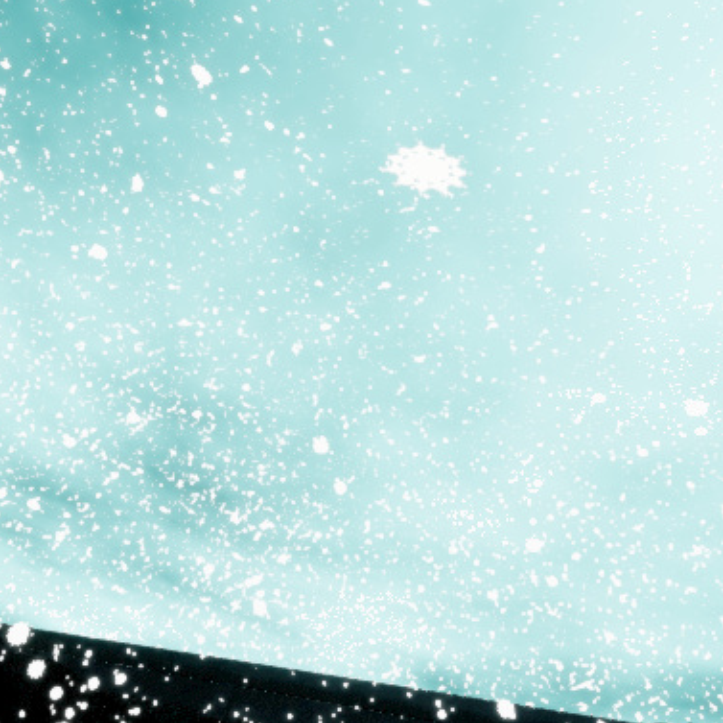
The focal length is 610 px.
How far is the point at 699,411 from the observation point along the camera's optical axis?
11.0ft

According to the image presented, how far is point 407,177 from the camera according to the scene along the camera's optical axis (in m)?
0.70

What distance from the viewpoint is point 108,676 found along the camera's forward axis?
3317cm

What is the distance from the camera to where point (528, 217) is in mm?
6639

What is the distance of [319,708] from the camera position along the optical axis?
2824 cm

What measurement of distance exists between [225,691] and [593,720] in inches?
630

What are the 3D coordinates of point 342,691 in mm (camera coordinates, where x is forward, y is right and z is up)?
(28114, -960, -13870)

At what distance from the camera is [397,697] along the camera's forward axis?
2715cm

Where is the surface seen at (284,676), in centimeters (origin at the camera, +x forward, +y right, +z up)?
(2947, -362, -1397)

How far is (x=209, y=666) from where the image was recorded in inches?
1226

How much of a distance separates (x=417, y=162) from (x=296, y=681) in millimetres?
31944

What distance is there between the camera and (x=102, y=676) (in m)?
33.3

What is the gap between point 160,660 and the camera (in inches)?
1274

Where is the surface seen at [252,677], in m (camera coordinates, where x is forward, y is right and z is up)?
(29.99, -5.21, -14.35)
